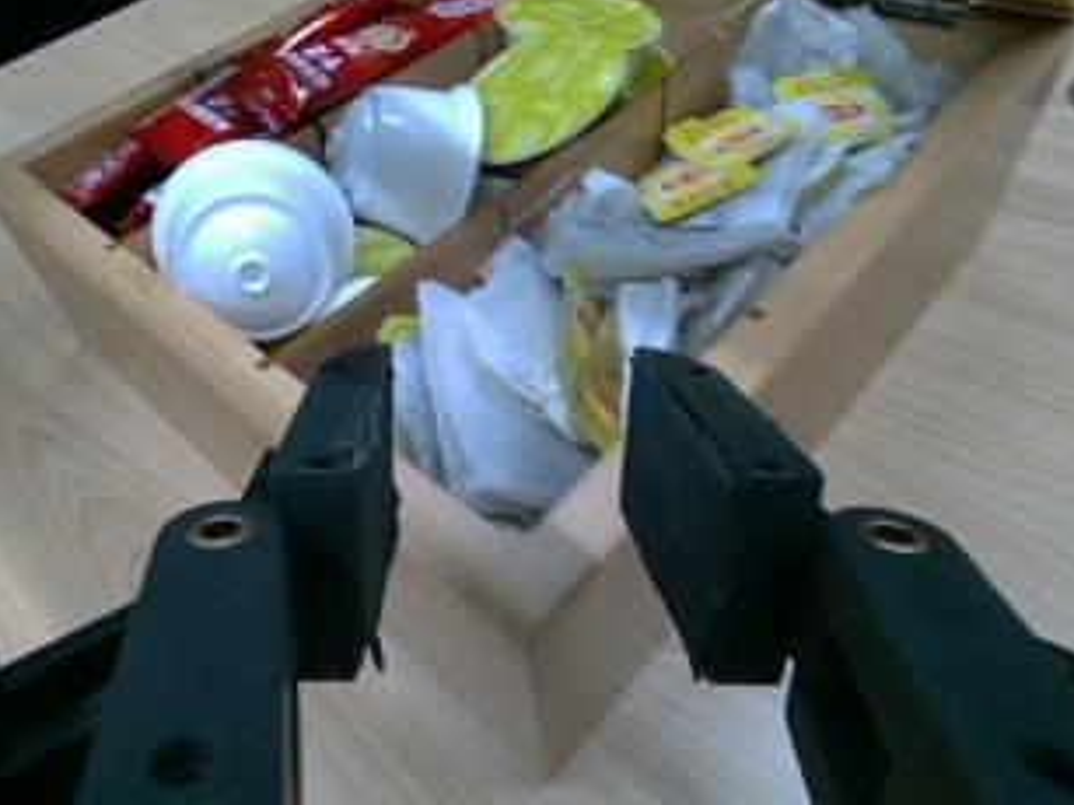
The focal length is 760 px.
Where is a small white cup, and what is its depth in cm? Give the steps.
Location: (407, 131)
Edges: (404, 89), (404, 236)
Span in pixels = 236 - 89 = 147 px
Physical span ~ 4.0 cm
Distance = focal length * physical span / span in pixels = 760 * 4.0 / 147 = 20.7 cm
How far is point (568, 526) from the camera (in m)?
0.123
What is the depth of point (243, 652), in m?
0.056
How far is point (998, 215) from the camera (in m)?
0.264
